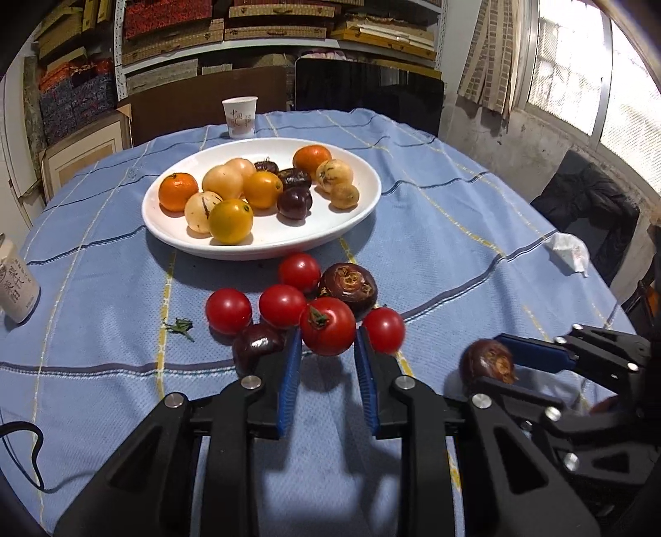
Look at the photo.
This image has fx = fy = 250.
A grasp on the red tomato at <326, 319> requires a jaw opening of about 2.7 cm.
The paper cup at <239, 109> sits 40.0 cm from the camera.
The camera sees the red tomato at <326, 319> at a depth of 11.6 cm.
